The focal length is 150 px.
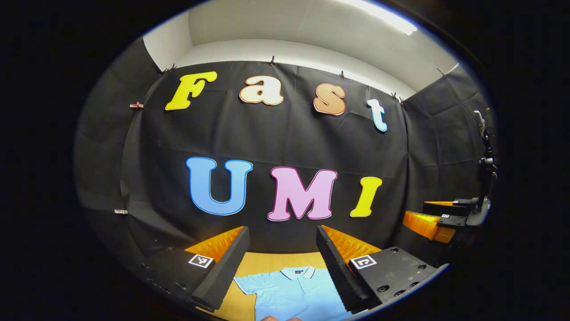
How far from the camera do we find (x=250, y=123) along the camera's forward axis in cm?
66.5

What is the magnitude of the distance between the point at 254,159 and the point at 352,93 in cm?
78.1

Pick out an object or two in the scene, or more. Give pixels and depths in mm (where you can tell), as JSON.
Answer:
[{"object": "light-blue shirt", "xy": [294, 292]}, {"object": "wooden table", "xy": [262, 261], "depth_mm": 617}]

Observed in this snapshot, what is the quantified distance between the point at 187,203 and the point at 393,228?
4.540ft

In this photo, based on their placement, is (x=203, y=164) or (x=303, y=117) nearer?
(x=203, y=164)

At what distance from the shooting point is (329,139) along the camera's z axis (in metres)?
0.71

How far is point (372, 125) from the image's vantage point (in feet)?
2.46

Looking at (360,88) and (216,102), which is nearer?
(216,102)

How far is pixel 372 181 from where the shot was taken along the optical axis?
0.73 m

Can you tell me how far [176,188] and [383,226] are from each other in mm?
1321

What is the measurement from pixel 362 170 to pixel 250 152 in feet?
2.04

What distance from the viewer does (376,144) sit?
0.74m

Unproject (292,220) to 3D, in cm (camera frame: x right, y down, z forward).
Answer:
(4.4, 32.7, 67.8)

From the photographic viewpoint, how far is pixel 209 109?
0.63 m

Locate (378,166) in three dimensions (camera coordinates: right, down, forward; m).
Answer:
(0.577, 0.015, 0.738)

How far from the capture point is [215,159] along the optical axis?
0.61 meters

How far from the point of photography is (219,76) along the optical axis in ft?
2.15
